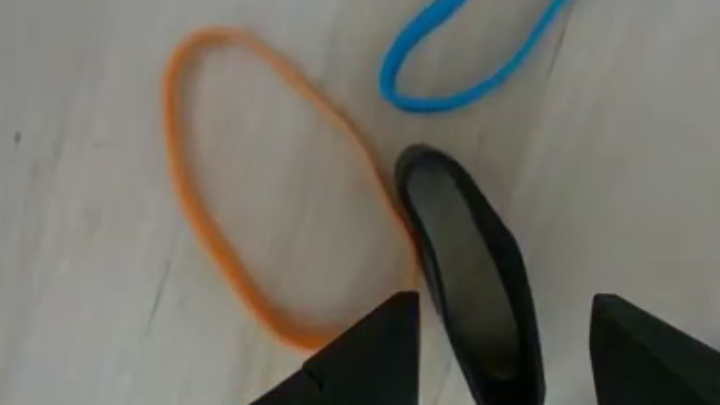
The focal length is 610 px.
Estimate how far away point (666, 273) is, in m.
0.139
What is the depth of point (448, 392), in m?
0.142
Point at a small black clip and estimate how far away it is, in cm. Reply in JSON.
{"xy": [467, 292], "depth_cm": 13.2}
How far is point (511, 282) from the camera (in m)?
0.132
